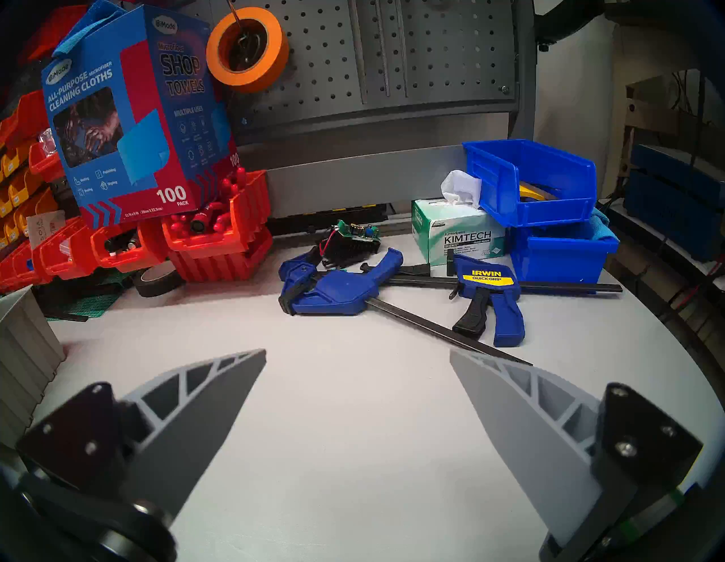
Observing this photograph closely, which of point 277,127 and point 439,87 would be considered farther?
point 277,127

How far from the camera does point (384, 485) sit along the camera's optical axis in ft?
0.601

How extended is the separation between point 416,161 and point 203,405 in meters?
0.439

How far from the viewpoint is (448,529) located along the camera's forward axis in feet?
0.497

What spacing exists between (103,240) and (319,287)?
0.333 metres

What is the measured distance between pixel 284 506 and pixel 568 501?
0.658 ft

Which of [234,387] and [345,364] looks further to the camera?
[345,364]

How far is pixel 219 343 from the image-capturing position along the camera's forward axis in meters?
0.335

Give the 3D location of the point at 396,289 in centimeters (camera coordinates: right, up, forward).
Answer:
(5.5, -1.5, 38.1)

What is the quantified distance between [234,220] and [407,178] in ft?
0.905

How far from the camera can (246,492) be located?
18.6 cm

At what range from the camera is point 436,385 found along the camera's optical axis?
24.8 centimetres

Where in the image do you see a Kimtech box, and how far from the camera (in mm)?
(463, 235), 395 mm

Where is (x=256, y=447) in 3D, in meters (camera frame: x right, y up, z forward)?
(-0.086, -0.144, 0.218)

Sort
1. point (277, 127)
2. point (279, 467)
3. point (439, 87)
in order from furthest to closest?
1. point (277, 127)
2. point (439, 87)
3. point (279, 467)

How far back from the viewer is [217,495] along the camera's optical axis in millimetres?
184

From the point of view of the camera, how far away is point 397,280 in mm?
378

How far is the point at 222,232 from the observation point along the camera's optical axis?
0.328 metres
